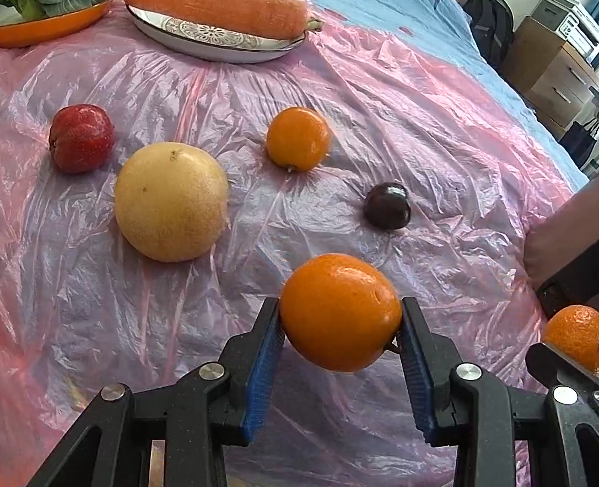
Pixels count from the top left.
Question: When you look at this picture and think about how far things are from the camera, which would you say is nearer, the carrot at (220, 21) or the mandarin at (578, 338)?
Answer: the mandarin

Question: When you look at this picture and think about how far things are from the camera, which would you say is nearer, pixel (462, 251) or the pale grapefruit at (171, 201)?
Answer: the pale grapefruit at (171, 201)

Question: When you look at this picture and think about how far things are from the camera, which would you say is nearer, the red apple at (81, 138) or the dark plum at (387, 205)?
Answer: the red apple

